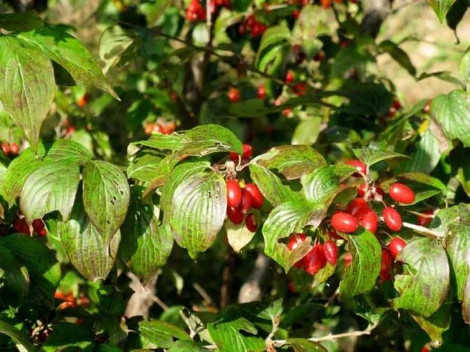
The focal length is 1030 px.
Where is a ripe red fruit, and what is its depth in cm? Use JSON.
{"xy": [315, 260], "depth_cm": 57.0}
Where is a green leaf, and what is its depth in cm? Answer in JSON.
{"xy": [69, 56], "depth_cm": 58.7}
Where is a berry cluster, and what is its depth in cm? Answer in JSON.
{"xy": [242, 195], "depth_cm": 55.5}
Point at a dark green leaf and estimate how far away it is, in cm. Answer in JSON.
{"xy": [422, 277], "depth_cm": 56.0}
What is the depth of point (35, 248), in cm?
59.3
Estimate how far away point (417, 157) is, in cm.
69.7
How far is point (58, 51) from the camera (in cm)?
58.6
